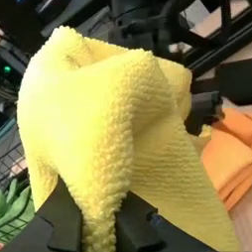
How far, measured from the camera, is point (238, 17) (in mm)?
647

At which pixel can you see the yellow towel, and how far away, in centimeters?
(99, 209), 7.8 centimeters

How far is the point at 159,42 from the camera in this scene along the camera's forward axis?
0.864ft

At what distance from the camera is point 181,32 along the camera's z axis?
0.284 meters

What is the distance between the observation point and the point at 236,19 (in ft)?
2.133

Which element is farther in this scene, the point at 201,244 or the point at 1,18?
the point at 1,18

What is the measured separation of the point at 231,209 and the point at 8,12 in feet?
1.362

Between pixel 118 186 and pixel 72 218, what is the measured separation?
0.057 ft

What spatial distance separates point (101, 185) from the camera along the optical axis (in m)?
0.081

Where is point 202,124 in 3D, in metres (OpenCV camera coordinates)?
(0.058, -0.001, 0.265)

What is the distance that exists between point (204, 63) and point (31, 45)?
1.061 ft

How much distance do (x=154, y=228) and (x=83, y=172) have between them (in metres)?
0.025

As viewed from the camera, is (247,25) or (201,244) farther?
(247,25)

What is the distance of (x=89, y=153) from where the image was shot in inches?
3.38

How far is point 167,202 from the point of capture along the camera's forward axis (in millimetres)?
109

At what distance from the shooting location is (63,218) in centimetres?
6.9

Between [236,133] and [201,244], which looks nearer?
[201,244]

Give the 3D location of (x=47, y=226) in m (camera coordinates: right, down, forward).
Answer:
(-0.016, 0.021, 0.065)
